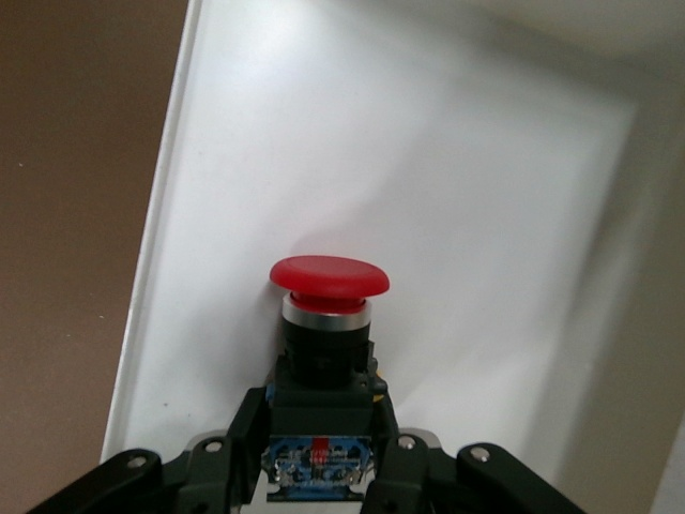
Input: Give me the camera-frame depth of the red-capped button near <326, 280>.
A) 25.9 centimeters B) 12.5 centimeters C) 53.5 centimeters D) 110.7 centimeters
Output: B
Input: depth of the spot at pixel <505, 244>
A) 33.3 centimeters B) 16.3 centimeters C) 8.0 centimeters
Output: B
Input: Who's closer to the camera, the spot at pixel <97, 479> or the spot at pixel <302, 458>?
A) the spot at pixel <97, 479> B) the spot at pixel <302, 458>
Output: A
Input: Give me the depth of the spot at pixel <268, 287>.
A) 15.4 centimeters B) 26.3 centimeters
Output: A
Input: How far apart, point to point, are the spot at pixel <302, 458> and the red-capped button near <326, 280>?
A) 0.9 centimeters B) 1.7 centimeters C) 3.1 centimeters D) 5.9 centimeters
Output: D
